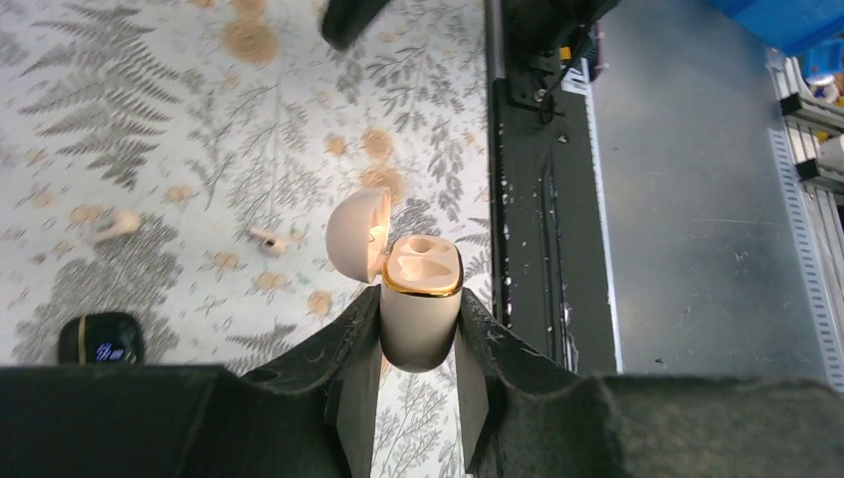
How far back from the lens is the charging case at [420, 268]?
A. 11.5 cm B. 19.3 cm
A.

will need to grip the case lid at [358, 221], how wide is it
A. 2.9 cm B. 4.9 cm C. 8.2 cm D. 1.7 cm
D.

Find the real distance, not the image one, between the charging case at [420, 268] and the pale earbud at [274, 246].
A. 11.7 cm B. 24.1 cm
B.

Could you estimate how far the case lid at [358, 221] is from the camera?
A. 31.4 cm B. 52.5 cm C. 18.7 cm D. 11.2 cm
D.

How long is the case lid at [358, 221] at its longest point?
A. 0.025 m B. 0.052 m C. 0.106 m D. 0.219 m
A.

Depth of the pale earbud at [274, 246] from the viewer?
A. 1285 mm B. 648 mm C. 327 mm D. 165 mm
C.

